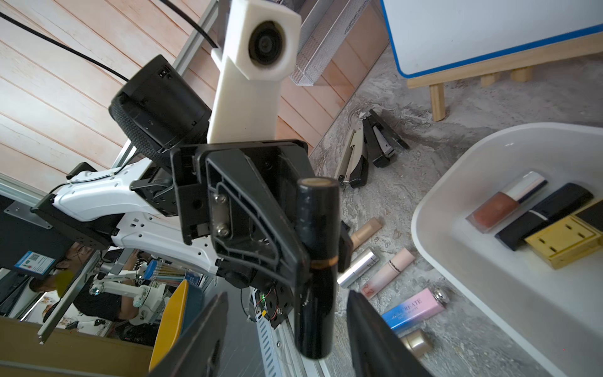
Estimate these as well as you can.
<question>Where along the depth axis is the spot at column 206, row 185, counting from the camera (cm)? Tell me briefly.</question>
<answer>The spot at column 206, row 185 is at a depth of 13.0 centimetres.</answer>
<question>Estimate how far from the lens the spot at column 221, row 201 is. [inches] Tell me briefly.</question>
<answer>Looking through the camera, the spot at column 221, row 201 is about 4.7 inches away.</answer>
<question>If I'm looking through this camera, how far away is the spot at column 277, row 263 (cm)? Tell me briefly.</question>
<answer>The depth of the spot at column 277, row 263 is 9.1 centimetres.</answer>
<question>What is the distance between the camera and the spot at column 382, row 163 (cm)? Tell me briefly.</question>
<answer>The spot at column 382, row 163 has a depth from the camera of 40.7 centimetres.</answer>
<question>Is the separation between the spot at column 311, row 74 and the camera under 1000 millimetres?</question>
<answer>yes</answer>
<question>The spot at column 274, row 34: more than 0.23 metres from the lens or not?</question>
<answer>no</answer>
